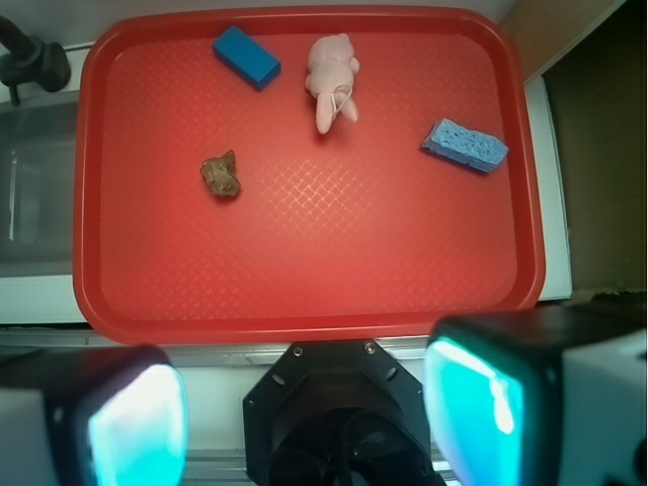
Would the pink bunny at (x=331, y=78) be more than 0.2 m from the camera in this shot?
yes
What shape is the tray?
A rectangle with rounded corners
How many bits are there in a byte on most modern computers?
Eight bits
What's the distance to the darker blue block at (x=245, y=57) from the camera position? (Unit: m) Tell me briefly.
Depth: 0.305 m.
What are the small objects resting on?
They are resting on a red tray with a textured surface.
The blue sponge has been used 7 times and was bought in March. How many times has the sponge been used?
The sponge has been used 7 times.
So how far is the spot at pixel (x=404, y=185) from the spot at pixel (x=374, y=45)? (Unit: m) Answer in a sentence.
That's roughly 0.145 m.
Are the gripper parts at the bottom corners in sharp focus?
No, they look blurry, with a bright cyan glow on them.
